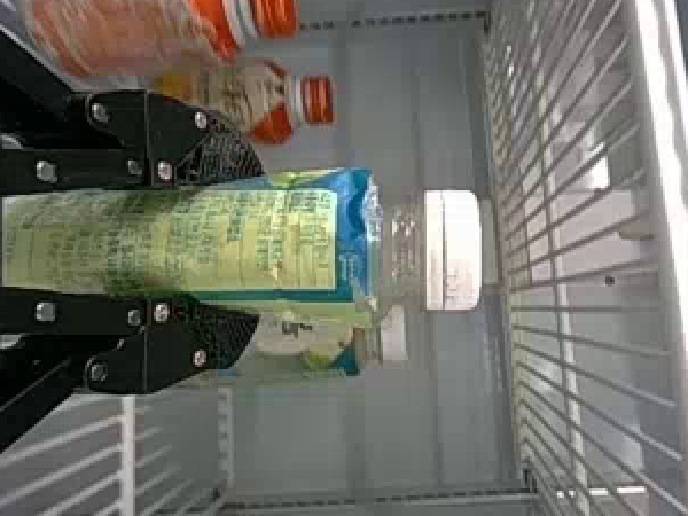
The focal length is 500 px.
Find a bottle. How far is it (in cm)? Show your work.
Location: (122, 19)
Edges: (26, 20), (296, 20)
Span in pixels = 296 − 26 = 270 px
Physical span ≈ 13.1 cm
Distance from the camera = focal length × physical span / span in pixels = 500 × 13.1 / 270 = 24.3 cm
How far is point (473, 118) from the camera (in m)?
0.528
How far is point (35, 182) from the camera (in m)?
0.101
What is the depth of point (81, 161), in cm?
11.2
